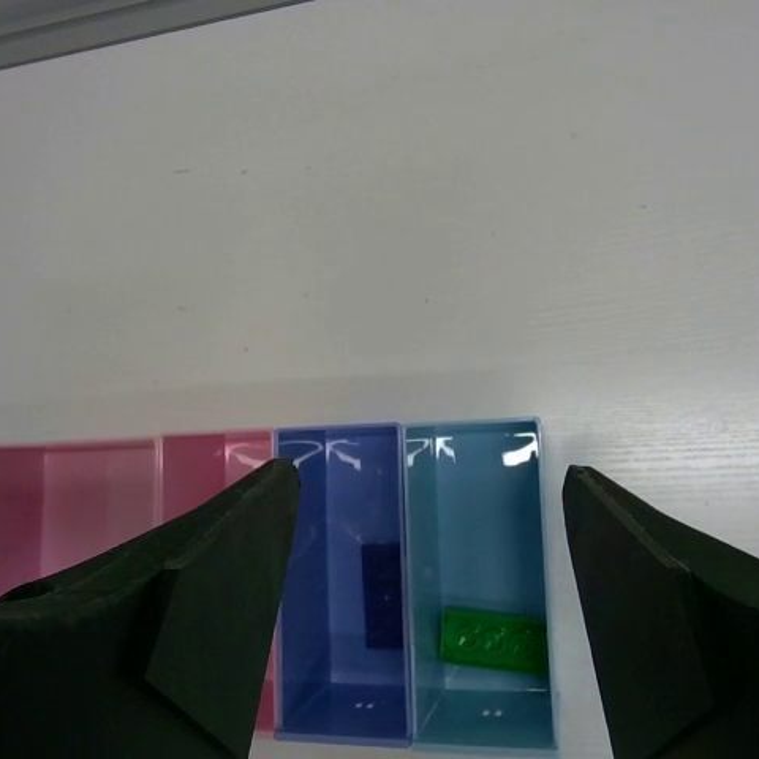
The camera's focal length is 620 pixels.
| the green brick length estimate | 6.3 cm |
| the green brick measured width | 3.2 cm |
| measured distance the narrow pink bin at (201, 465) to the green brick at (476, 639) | 20.4 cm |
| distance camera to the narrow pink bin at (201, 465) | 40.0 cm |
